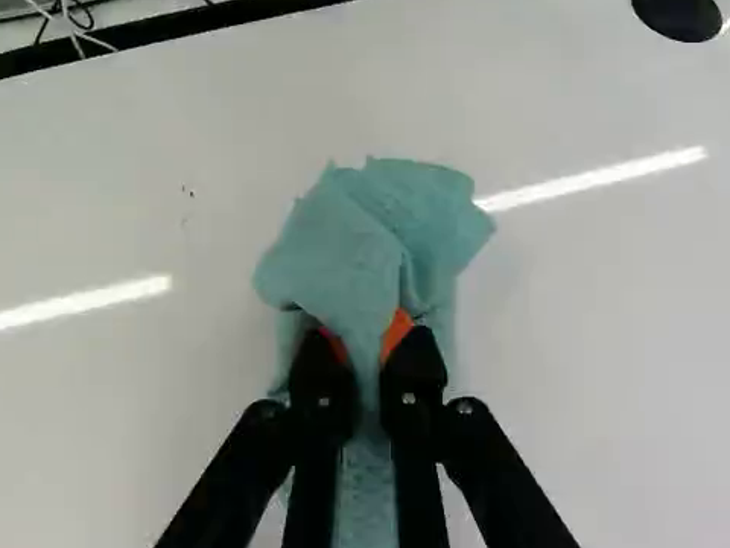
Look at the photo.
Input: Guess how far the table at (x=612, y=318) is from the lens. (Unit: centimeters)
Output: About 25.5 cm
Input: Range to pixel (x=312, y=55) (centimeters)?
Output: About 32.0 cm
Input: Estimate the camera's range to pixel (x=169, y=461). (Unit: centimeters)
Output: About 23.0 cm
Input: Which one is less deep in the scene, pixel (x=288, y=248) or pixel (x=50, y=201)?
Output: Pixel (x=288, y=248)
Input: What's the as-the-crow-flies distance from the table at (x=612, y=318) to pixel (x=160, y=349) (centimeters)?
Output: About 31.3 cm
